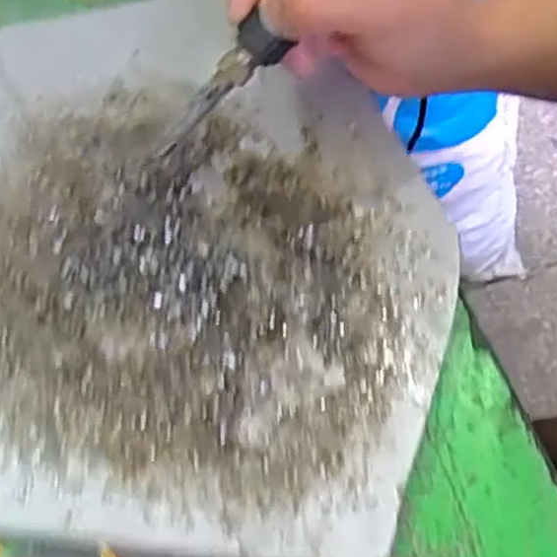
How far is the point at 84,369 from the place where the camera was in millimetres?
265

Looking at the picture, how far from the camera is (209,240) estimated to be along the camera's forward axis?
0.29 m

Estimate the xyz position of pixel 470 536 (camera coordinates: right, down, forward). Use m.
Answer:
(0.060, 0.079, 0.244)

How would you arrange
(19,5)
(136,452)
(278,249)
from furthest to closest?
(19,5)
(278,249)
(136,452)

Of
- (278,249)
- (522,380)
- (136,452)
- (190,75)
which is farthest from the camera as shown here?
(522,380)

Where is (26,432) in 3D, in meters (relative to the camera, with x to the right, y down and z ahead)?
(-0.079, 0.047, 0.254)

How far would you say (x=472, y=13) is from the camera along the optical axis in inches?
10.83

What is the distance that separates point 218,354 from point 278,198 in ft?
0.23

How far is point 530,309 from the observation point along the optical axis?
1095 mm

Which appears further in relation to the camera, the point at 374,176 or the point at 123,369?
the point at 374,176

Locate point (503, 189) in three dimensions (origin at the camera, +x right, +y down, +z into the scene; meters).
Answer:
(0.305, -0.120, 1.011)

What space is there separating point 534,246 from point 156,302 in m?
0.98

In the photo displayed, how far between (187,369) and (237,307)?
27 millimetres

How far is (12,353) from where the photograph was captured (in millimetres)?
269

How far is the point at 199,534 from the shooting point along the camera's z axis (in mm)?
237

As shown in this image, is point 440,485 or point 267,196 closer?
point 440,485

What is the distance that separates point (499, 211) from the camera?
1.03 meters

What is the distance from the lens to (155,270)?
0.29 m

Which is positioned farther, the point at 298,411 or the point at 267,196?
the point at 267,196

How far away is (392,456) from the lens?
0.808 ft

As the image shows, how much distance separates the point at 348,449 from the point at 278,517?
2.9 cm

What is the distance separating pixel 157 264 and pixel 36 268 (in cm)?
4.3

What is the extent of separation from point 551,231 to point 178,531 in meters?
1.05
